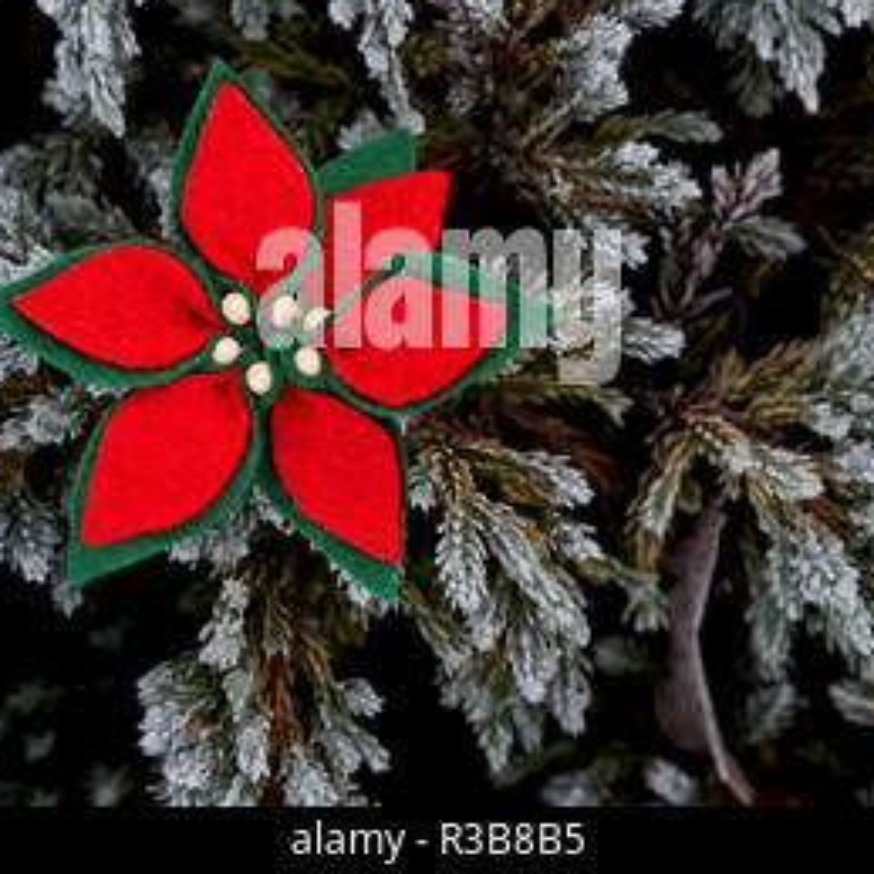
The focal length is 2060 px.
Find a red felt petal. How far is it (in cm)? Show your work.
Location: (244, 194)
Edges: (224, 82), (261, 291)
Span in pixels = √((261 - 224)² + (291 - 82)²) = 212 px
Actual span ≈ 3.7 cm
Depth = focal length · actual span / span in pixels = 2060 · 3.7 / 212 = 36.0 cm
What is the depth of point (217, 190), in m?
0.357
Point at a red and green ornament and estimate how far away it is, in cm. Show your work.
Location: (268, 339)
Edges: (72, 494), (443, 204)
Span in pixels = √((443 - 72)² + (494 - 204)²) = 471 px
Actual span ≈ 8.1 cm
Depth = focal length · actual span / span in pixels = 2060 · 8.1 / 471 = 35.4 cm
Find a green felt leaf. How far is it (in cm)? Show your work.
Location: (460, 281)
Edges: (291, 379), (534, 295)
Span in pixels = √((534 - 291)² + (379 - 295)²) = 257 px
Actual span ≈ 4.2 cm
Depth = focal length · actual span / span in pixels = 2060 · 4.2 / 257 = 33.7 cm
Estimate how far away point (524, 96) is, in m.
0.418
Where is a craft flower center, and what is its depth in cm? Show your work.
Location: (271, 339)
Edges: (217, 339), (322, 356)
Span in pixels = √((322 - 217)² + (356 - 339)²) = 106 px
Actual span ≈ 1.8 cm
Depth = focal length · actual span / span in pixels = 2060 · 1.8 / 106 = 35.0 cm
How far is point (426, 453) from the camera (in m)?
0.384
